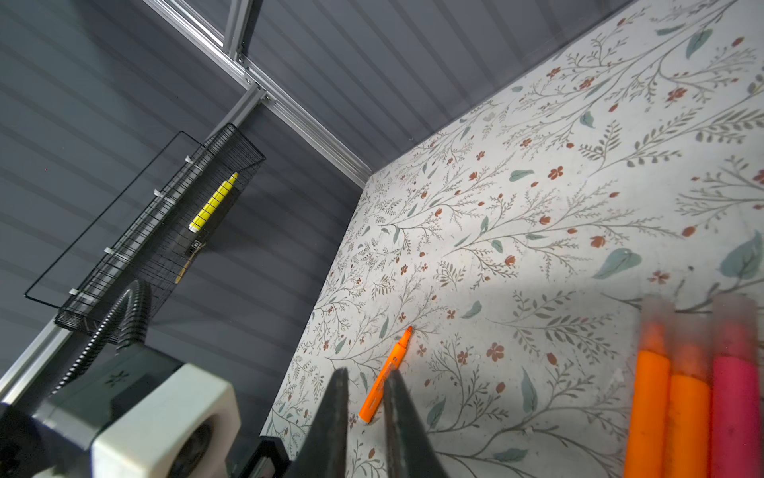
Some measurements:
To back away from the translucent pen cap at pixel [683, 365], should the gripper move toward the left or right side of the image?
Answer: Left.
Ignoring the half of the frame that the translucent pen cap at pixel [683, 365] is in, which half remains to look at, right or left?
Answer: Left.
